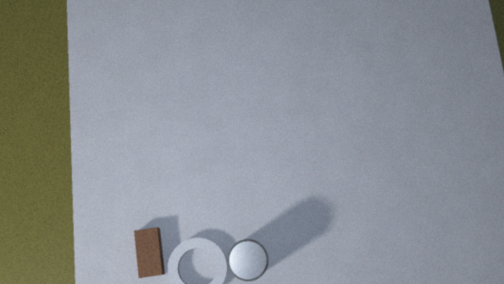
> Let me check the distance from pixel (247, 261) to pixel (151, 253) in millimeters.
201 mm.
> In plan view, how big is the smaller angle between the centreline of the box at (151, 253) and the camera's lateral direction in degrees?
82°.
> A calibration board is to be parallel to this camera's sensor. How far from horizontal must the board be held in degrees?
12°.
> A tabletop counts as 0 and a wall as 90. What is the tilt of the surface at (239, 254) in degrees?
0°.
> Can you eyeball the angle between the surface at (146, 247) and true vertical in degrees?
90°.
